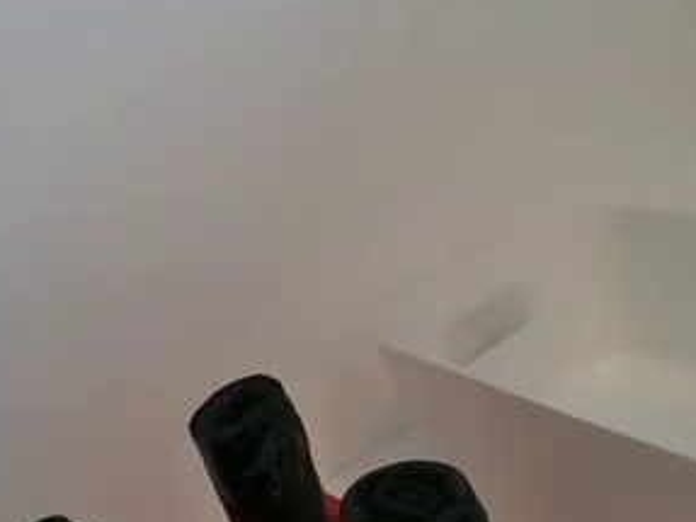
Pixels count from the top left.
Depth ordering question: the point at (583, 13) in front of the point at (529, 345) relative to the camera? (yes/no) no
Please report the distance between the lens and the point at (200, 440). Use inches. 15.2
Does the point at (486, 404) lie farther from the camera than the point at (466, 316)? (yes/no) no
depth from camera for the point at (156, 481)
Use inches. 21.6
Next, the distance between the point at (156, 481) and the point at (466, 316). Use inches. 8.3
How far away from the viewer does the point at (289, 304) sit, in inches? 23.2
